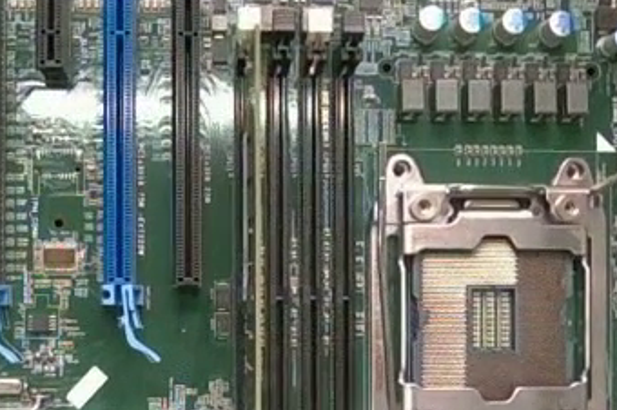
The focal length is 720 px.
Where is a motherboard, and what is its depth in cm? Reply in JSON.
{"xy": [262, 234], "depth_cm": 22.1}
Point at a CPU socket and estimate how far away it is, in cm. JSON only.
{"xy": [487, 274], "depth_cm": 22.3}
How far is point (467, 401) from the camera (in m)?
0.221
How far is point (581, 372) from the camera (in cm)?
22.4
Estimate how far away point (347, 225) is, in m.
0.222
